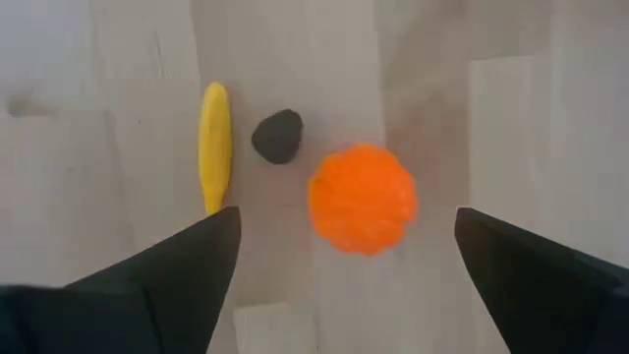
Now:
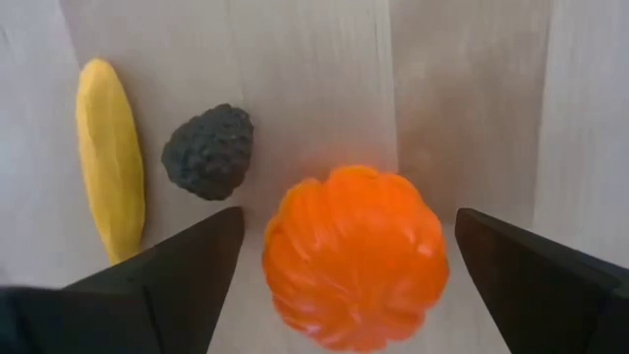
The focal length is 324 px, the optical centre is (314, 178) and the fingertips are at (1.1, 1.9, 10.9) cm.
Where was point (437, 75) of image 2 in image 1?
[406, 100]
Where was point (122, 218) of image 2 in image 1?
[217, 177]
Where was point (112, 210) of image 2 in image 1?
[213, 171]
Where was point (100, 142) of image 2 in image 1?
[213, 129]
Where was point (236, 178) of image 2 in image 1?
[294, 150]
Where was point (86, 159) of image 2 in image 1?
[203, 139]
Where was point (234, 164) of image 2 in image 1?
[294, 141]
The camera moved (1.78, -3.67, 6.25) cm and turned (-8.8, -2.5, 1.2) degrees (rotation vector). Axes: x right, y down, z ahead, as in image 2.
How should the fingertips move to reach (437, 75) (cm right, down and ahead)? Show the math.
In image 1: (406, 100)
Lens distortion: small
Without the rotation = (406, 100) rotated by (8.8, 2.5, -1.2) degrees = (424, 41)
Shift in y = 41 - 75 = -34 px
Pixels from centre = 41 - 178 = -137 px
Depth = (focal length * move down - pixels from centre * move ahead) / shift = (324 * (-3.67) - (-137) * 6.25) / (-34) = (-1189.08 - (-856.25)) / (-34) = -332.83 / (-34) = 9.8 cm
Right of the camera = (x - centre x) * depth / focal length = (437 - 314) * 9.8 / 324 = 3.7 cm
Down from the camera = (y - centre y) * depth / focal length = (75 - 178) * 9.8 / 324 = -3.1 cm
Offset = (right, down, depth) - fingertips = (3.7, -3.1, 9.8) - (1.1, 1.9, 10.9) = (2.6, -5.0, -1.1) cm
Is that point where the fingertips would close? no
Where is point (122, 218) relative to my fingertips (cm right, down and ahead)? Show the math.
In image 1: (217, 177)
Lens distortion: small
Without the rotation = (217, 177) rotated by (8.8, 2.5, -1.2) degrees = (231, 129)
Shift in x = 231 - 122 = 109 px
Pixels from centre = 231 - 314 = -83 px
Depth = (focal length * move right - pixels from centre * move ahead) / shift = (324 * 1.78 - (-83) * 6.25) / 109 = (576.72 - (-518.75)) / 109 = 1095.47 / 109 = 10.1 cm
Right of the camera = (x - centre x) * depth / focal length = (122 - 314) * 10.1 / 324 = -6.0 cm
Down from the camera = (y - centre y) * depth / focal length = (218 - 178) * 10.1 / 324 = 1.2 cm
Offset = (right, down, depth) - fingertips = (-6.0, 1.2, 10.1) - (1.1, 1.9, 10.9) = (-7.1, -0.7, -0.8) cm
Is that point where the fingertips would close? no
